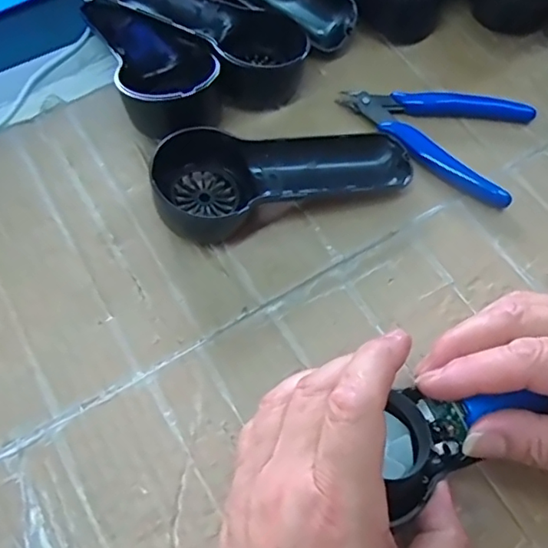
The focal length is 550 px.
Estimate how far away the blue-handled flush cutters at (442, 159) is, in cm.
35.1
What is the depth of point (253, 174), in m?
0.304
